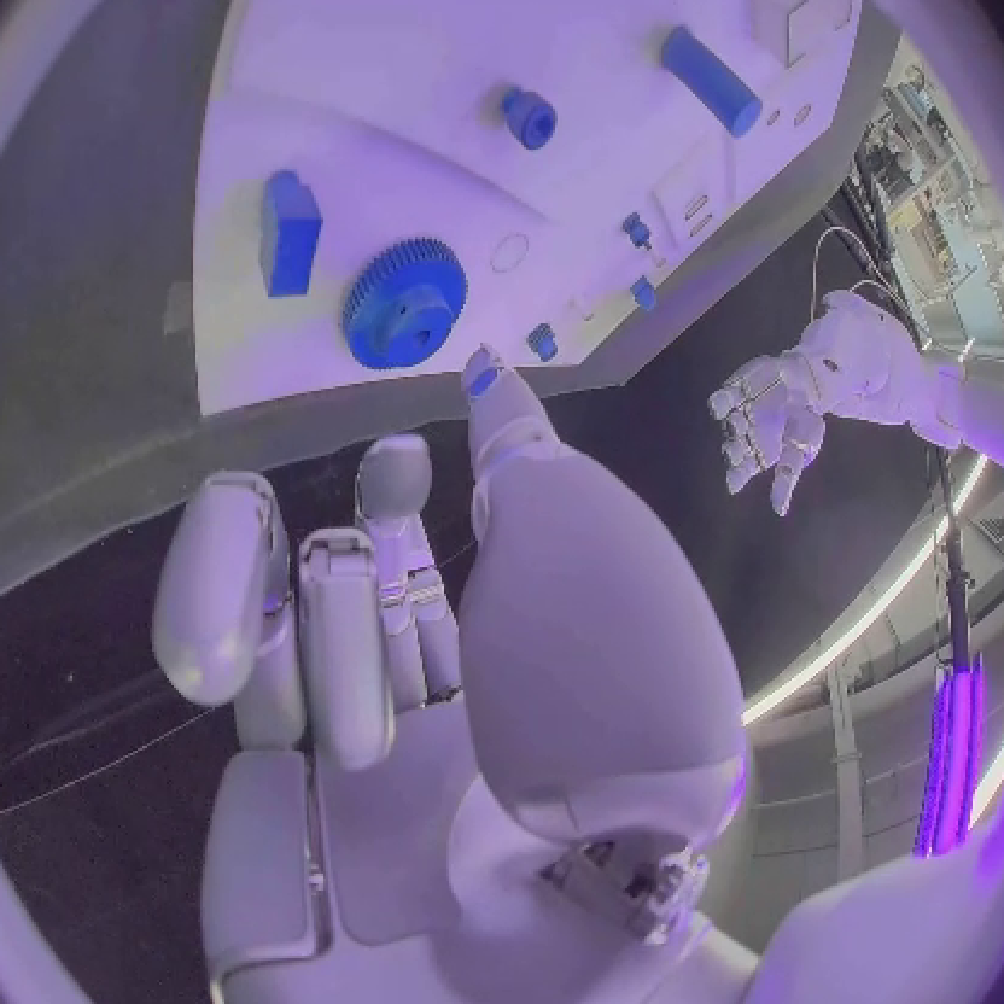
| grip width for the blue gear | 0.06 metres |
| the blue gear camera range | 0.12 metres |
